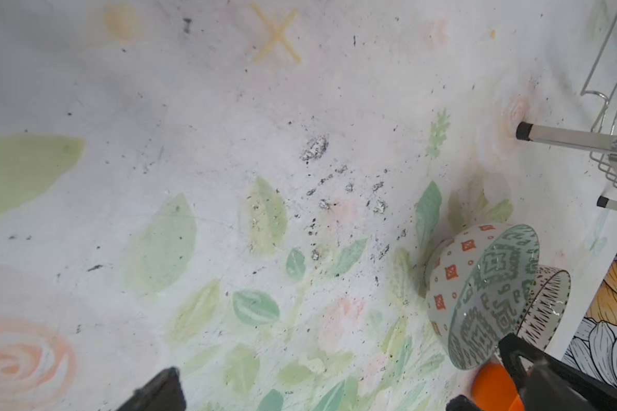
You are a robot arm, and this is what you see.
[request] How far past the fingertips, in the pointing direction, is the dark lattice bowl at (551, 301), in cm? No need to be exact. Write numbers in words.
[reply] Twenty-four centimetres.
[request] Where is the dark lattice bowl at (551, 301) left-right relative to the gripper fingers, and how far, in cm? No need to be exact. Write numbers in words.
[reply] Twenty-three centimetres right.
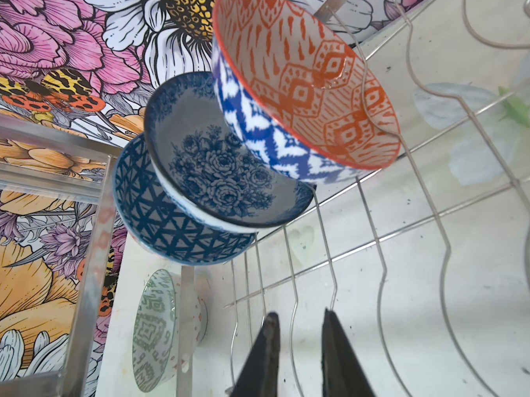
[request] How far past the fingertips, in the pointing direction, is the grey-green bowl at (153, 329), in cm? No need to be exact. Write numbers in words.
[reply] Sixteen centimetres.
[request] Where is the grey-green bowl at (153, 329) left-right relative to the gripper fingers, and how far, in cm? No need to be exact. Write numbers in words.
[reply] Nineteen centimetres left.
